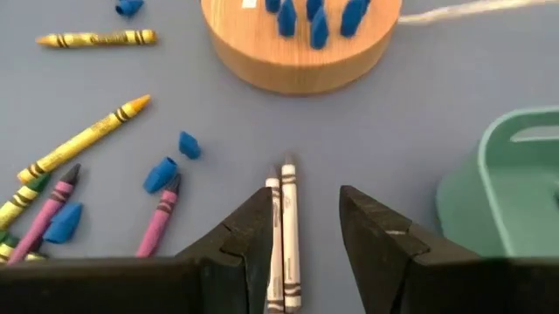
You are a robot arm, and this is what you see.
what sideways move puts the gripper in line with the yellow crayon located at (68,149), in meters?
I'd say 0.15 m left.
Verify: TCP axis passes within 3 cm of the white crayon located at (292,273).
no
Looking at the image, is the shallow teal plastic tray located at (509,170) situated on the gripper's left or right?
Right, no doubt.
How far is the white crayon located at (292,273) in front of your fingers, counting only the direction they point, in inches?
Approximately 1 in.
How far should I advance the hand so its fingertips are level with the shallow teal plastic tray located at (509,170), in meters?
0.06 m from the fingertips.
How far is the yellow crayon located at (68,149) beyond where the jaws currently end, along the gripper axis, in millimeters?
78 mm or so.
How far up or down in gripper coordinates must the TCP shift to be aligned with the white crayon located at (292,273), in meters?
Shift 0.06 m down.
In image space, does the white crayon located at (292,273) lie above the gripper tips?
No.
